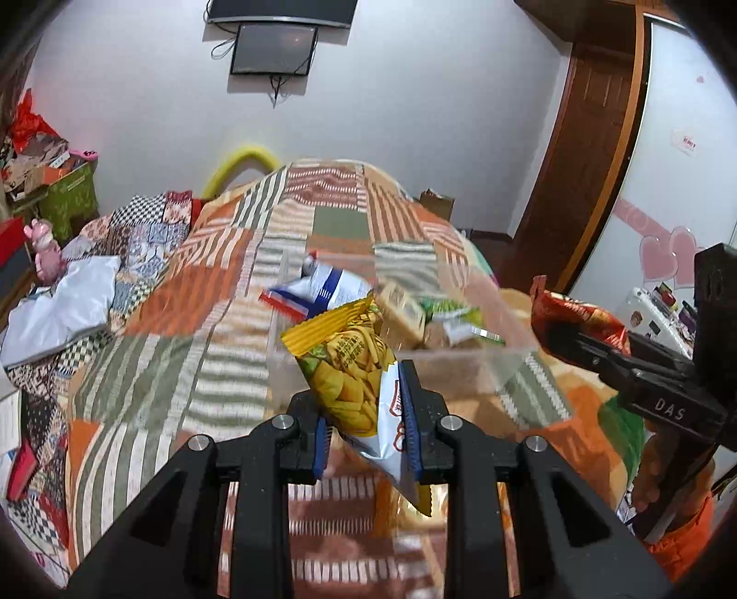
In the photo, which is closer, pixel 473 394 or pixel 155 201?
pixel 473 394

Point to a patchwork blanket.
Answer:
(221,295)

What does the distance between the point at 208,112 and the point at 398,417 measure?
1.619m

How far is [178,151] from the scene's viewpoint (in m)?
1.114

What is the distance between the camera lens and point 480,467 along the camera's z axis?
0.056 meters

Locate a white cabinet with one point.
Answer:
[681, 138]

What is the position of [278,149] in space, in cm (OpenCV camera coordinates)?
(-49.7, -80.6, 134.3)

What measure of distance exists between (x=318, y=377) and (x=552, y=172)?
8.059 feet

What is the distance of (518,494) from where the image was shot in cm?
5.5

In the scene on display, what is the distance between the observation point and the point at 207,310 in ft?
1.019

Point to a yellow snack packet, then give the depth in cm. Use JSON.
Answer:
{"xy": [348, 368], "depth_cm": 8.6}

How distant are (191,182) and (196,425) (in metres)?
1.540

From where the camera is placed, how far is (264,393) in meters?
0.245

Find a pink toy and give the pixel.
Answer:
[45, 251]

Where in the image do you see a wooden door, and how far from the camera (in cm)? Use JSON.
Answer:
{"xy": [580, 152], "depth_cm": 145.1}

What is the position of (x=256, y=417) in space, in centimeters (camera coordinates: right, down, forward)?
(-10.0, 10.7, 22.1)

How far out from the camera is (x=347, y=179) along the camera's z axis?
2.150 feet

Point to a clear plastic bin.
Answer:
(460, 359)

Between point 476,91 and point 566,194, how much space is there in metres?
1.008

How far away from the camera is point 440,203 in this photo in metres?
1.534

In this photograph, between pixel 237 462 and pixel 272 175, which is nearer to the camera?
pixel 237 462

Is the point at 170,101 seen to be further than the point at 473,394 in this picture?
Yes

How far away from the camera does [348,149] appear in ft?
4.822
